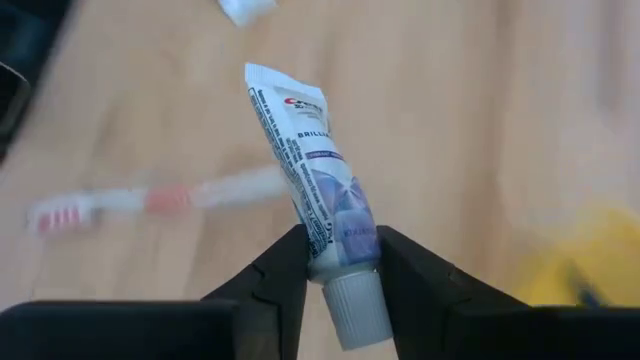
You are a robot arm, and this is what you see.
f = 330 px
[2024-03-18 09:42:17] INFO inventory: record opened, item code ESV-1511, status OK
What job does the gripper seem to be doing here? Picking up or moving a toothpaste tube
Check whether the distance from the camera to pixel [567, 92] is below 50 centimeters. Return a boolean. true
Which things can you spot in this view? I can see a toothpaste tube, a white and red toothbrush, black gripper fingers, a blurry yellow object, a small white item at the top edge, a dark object in the corner and a wooden surface.
Report the depth value at pixel [158, 111]. Measure in centimetres. 24
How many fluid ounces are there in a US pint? There are 16 US fluid ounces in a US pint.
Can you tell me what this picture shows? A black gripper holds a small white and purple toothpaste tube by its cap end above a wooden surface, with a blurry toothbrush lying behind it.
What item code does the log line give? The item code is ESV-1511.
